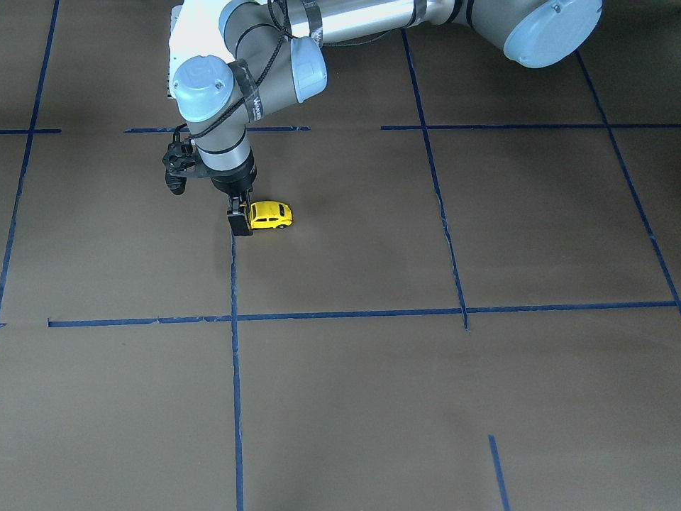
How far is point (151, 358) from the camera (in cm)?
80.5
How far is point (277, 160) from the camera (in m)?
0.968
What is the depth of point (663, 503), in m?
0.747
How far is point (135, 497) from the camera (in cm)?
72.0
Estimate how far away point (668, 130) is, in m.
1.051
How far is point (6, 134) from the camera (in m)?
0.967
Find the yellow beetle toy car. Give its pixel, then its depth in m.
(262, 214), 0.873 m
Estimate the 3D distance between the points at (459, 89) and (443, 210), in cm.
31.4
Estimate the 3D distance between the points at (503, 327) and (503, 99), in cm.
52.2
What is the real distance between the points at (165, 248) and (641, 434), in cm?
84.3
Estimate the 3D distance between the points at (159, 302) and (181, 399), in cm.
16.7
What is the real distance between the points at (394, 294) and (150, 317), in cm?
42.5
